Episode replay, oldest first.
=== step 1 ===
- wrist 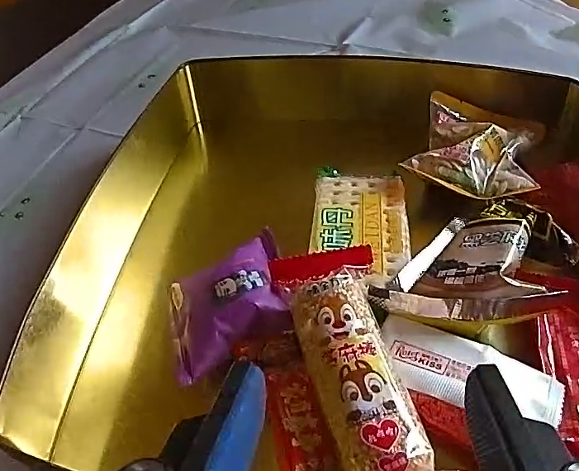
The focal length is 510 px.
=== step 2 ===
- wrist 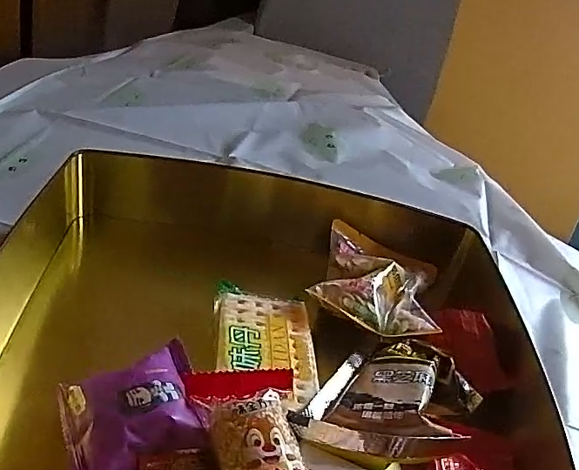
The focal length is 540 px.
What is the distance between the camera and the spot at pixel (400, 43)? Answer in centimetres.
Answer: Estimated at 97.8 cm.
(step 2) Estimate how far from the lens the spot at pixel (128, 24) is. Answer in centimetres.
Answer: Roughly 136.1 cm from the viewpoint.
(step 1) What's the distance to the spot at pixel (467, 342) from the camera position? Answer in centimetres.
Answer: The spot at pixel (467, 342) sits about 19.2 cm away.
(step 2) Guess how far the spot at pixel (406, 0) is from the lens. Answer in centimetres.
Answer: Its depth is about 95.5 cm.
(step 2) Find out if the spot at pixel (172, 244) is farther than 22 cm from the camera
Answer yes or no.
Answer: yes
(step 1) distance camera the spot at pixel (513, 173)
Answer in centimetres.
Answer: The spot at pixel (513, 173) sits about 25.5 cm away.
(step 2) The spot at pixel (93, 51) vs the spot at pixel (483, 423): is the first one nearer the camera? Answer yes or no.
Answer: no
